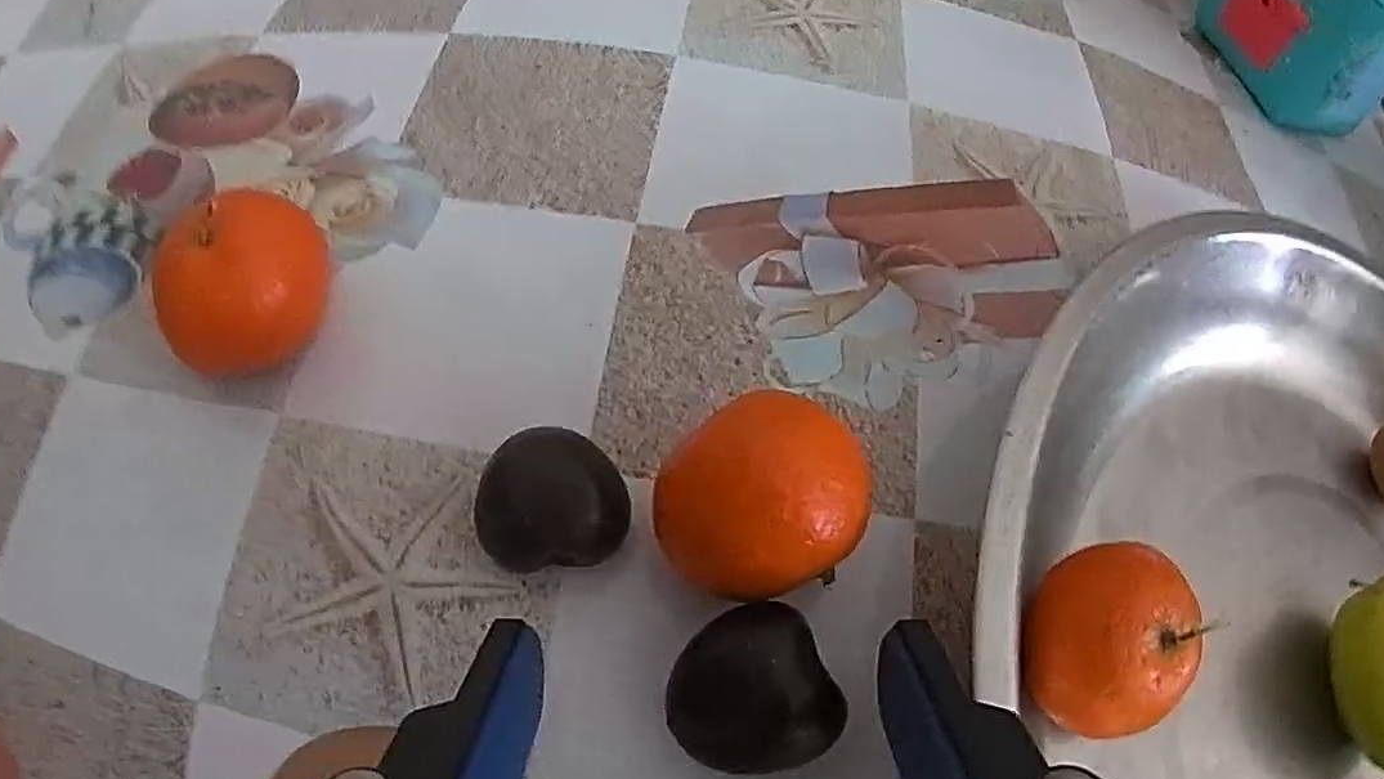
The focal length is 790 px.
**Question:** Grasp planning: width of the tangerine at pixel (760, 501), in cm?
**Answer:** ~3.6cm.

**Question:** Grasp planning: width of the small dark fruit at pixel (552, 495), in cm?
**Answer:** ~2.6cm.

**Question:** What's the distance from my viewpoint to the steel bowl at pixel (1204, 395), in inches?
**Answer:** ~6.7in.

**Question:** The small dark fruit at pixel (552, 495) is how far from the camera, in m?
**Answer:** ~0.130m.

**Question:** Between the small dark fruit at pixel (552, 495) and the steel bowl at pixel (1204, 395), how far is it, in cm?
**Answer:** ~15.9cm.

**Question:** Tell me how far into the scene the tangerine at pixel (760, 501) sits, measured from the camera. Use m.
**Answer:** ~0.119m.

